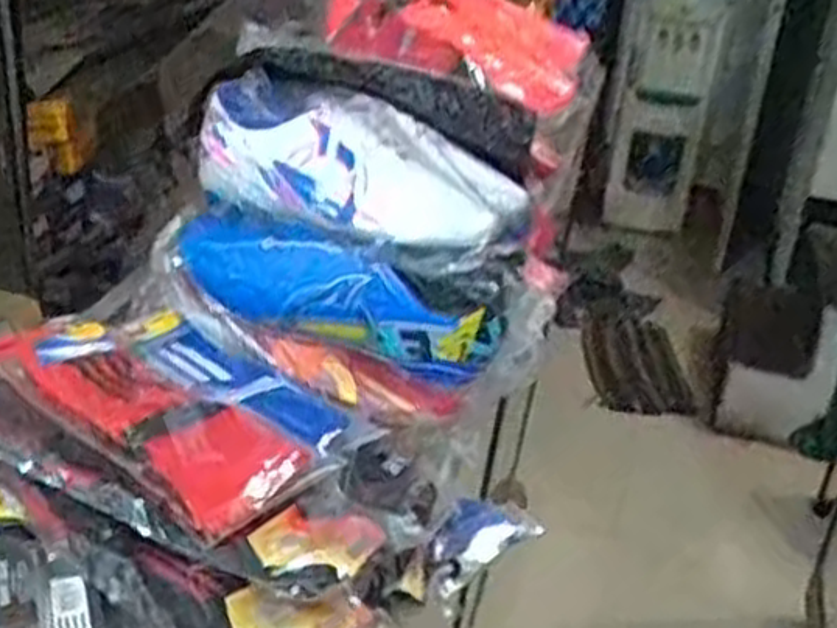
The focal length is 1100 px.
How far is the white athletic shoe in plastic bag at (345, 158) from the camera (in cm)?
87.3
